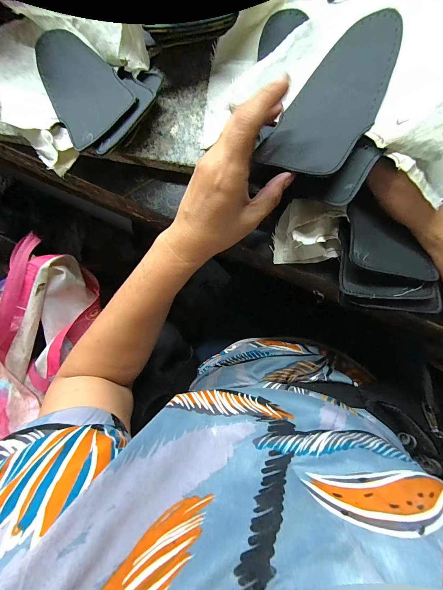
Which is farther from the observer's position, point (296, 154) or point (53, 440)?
point (296, 154)

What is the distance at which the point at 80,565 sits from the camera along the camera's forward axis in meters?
0.122

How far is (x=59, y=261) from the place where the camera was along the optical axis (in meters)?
0.445

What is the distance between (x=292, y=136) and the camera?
244 millimetres

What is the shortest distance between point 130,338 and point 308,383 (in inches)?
8.56

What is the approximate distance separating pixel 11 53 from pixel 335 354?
0.552 meters

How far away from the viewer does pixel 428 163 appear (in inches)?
8.02

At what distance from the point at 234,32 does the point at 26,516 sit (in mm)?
433

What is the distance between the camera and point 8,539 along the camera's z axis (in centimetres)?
13.0

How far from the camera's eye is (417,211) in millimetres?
223

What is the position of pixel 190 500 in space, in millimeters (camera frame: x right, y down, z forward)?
(-20, 136, 171)

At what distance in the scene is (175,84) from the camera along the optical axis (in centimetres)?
28.9

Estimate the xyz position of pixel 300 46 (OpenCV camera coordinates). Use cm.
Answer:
(8.0, -25.0, 25.9)

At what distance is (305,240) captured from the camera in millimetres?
250

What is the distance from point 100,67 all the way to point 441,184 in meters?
0.353

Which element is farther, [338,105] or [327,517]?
[338,105]

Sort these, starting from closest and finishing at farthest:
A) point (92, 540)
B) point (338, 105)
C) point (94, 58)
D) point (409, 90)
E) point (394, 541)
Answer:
1. point (92, 540)
2. point (394, 541)
3. point (409, 90)
4. point (338, 105)
5. point (94, 58)

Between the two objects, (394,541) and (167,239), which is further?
(167,239)

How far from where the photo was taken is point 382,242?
0.240m

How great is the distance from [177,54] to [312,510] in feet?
1.474

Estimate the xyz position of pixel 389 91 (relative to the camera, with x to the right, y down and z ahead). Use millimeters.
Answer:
(140, -169, 214)

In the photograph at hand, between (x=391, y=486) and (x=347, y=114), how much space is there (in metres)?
0.302

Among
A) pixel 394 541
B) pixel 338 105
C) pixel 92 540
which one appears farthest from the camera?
pixel 338 105
